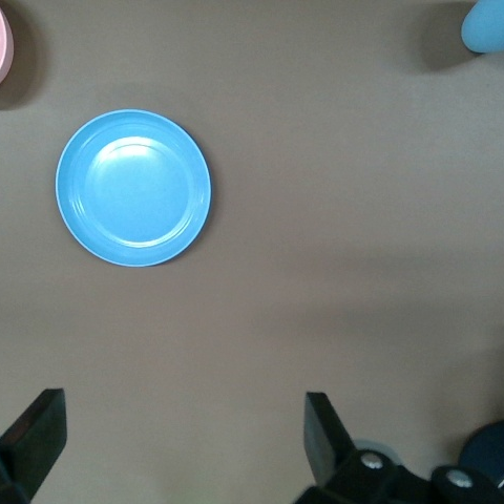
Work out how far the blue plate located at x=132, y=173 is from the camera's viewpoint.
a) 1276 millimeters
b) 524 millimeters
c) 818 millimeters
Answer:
b)
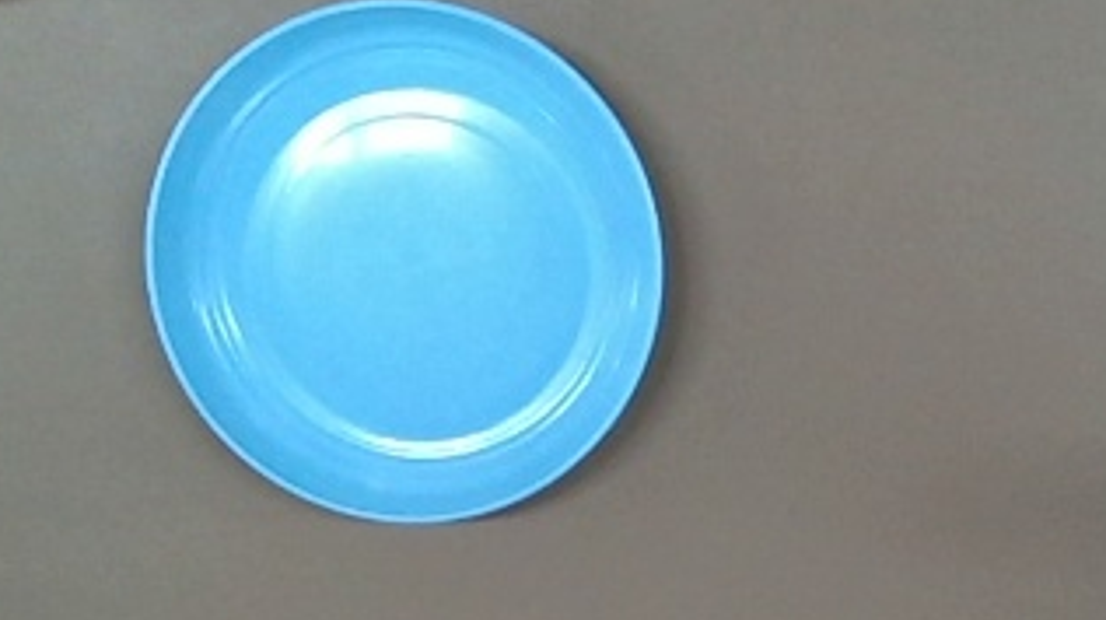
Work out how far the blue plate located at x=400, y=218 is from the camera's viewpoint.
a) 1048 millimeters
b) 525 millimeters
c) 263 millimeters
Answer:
b)
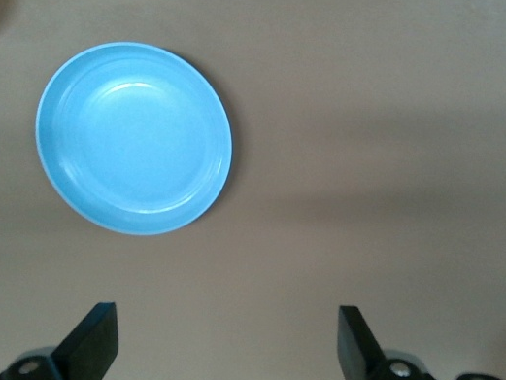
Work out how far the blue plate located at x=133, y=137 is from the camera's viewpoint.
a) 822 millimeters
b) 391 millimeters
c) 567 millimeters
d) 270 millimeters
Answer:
b)
